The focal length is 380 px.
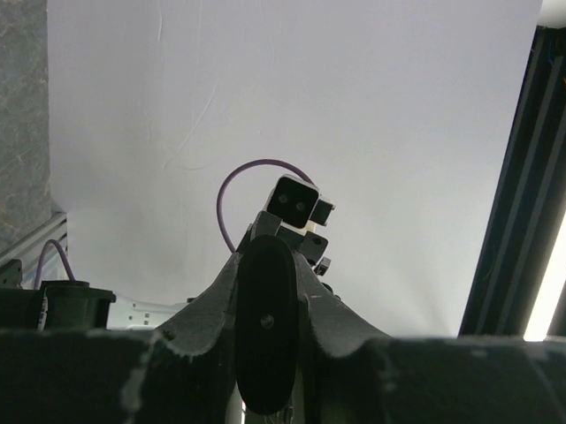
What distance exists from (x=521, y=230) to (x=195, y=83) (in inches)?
88.97

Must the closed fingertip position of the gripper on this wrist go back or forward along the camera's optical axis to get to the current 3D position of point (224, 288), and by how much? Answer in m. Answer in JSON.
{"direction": "back", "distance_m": 0.043}

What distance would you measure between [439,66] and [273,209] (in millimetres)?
602

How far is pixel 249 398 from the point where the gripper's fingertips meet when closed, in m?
0.061

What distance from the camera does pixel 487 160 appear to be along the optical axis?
2.813 feet

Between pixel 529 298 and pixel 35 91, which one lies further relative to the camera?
pixel 529 298

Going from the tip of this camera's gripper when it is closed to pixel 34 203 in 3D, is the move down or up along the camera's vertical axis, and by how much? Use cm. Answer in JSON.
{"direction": "up", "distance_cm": 3.3}

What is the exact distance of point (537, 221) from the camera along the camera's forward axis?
2.083m

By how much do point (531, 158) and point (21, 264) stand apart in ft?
8.030

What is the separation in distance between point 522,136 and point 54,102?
8.117 feet

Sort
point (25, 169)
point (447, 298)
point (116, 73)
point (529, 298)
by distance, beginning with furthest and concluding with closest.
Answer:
1. point (529, 298)
2. point (447, 298)
3. point (116, 73)
4. point (25, 169)

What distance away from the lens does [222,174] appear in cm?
76.7

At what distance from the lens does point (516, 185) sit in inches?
90.76

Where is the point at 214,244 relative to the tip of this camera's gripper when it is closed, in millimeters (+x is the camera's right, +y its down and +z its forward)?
(-140, 49, 657)

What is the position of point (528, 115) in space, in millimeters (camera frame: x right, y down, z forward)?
(1455, -575, 2280)

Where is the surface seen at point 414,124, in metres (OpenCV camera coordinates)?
(0.275, -0.183, 0.805)

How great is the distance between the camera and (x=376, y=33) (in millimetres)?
737

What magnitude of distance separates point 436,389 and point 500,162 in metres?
0.967

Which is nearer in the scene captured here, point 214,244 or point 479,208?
point 214,244

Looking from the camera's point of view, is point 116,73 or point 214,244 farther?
point 214,244

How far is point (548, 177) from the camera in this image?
80.12 inches

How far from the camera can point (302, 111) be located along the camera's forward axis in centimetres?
75.7

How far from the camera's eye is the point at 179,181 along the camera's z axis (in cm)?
75.6

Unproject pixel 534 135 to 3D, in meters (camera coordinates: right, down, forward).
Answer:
(1.415, -0.431, 2.164)

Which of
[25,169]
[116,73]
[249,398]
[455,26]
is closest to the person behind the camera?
[249,398]

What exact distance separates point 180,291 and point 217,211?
20.4cm

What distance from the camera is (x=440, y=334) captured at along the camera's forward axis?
978 mm
